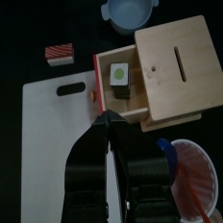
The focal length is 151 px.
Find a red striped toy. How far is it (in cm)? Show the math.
Position in the image: (60, 51)
Edge pixels: (45, 57), (73, 53)
Size in pixels = √((73 − 45)² + (57 − 53)²) = 28 px
True size ≈ 8.1 cm
Depth = focal length × true size ÷ size in pixels = 151 × 8.1 ÷ 28 = 43.7 cm
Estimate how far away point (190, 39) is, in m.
0.325
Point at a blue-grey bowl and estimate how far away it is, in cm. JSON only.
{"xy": [131, 4], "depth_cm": 48.2}
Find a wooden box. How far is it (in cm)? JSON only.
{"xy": [174, 59], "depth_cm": 31.6}
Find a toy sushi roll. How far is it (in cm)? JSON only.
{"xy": [119, 76], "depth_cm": 32.8}
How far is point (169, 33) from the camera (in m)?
0.332
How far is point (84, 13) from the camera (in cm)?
49.4
